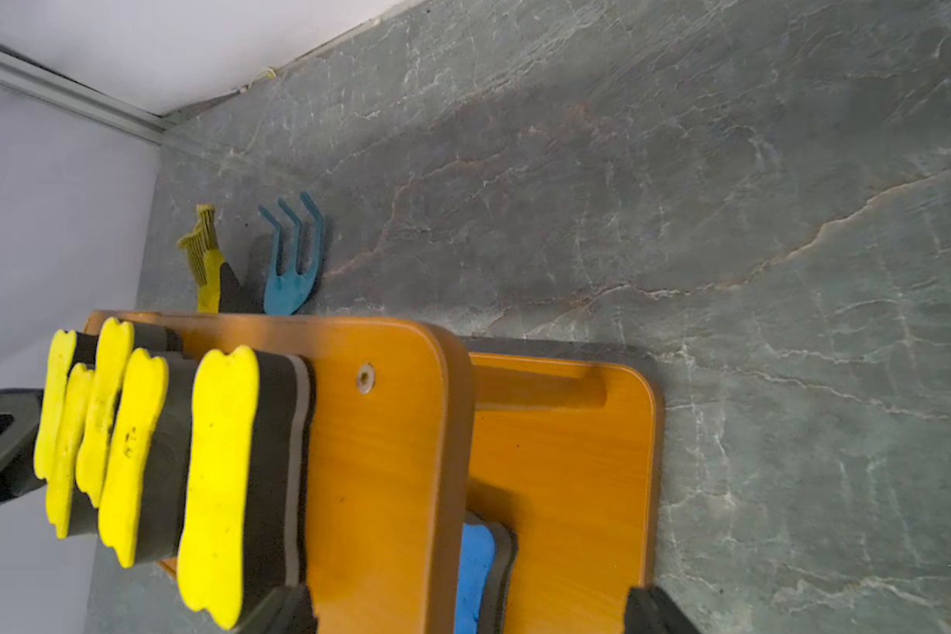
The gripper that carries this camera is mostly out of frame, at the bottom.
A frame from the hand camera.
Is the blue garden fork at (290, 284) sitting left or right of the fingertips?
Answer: My answer: left.
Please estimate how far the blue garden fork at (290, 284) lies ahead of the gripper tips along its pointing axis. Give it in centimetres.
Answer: Around 33.6 cm forward.
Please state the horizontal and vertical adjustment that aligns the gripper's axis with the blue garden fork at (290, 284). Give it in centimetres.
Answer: Go 14.5 cm left and 7.7 cm down.
